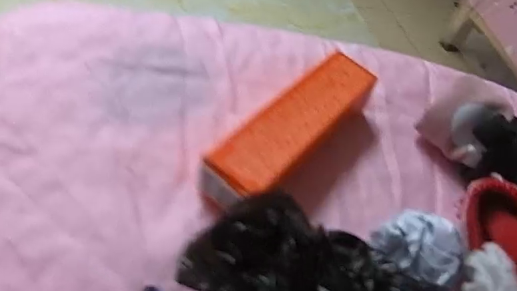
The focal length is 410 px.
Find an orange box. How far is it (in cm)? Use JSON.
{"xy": [292, 125], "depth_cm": 15.1}
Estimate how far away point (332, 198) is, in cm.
16.7
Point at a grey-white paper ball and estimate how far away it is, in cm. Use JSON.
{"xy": [419, 245], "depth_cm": 13.4}
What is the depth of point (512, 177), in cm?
17.4
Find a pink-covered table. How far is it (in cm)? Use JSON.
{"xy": [5, 178], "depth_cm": 13.8}
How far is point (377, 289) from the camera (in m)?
0.106
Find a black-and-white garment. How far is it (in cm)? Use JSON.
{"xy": [512, 151], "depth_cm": 17.0}
